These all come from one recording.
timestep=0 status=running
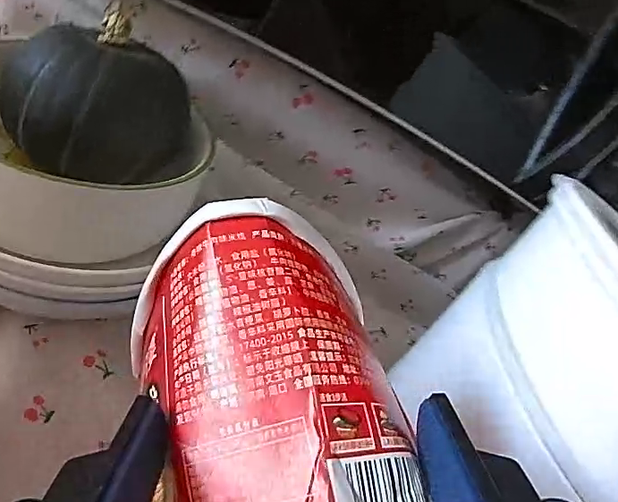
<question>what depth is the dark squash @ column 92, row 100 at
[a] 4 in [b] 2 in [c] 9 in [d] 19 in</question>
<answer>[c]</answer>
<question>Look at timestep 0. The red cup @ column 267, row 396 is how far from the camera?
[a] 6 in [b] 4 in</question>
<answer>[b]</answer>
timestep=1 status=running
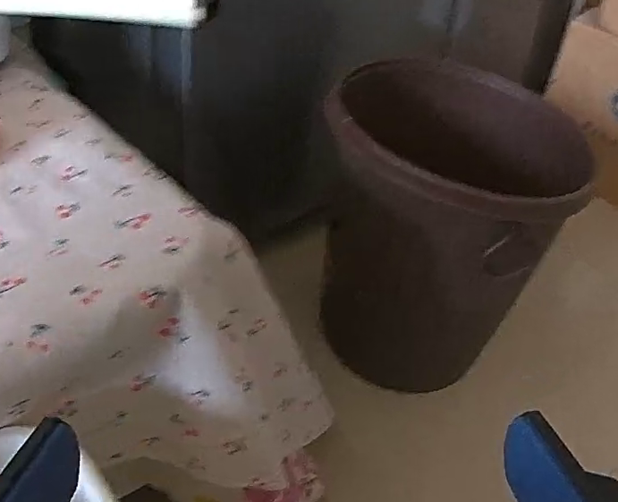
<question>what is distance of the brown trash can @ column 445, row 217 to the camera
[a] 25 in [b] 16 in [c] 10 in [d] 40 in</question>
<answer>[b]</answer>
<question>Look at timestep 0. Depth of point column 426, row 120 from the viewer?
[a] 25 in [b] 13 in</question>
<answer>[b]</answer>
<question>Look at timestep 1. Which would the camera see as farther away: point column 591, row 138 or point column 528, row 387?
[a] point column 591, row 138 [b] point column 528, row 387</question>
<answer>[a]</answer>
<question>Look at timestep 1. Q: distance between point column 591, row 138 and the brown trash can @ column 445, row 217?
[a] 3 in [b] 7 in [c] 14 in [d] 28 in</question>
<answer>[d]</answer>
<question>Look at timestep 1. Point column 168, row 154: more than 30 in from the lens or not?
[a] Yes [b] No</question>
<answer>[b]</answer>
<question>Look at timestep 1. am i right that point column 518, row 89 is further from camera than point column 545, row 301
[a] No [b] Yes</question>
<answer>[a]</answer>
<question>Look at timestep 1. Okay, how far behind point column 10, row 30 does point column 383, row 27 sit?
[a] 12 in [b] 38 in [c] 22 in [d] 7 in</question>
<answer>[d]</answer>
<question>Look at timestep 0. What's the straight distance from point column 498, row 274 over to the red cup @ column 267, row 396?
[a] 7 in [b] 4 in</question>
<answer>[a]</answer>
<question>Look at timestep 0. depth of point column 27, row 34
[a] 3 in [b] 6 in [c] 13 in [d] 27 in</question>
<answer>[c]</answer>
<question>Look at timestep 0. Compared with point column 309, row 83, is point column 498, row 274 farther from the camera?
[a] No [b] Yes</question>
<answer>[a]</answer>
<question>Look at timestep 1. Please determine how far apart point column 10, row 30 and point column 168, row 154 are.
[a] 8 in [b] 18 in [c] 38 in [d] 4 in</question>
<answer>[a]</answer>
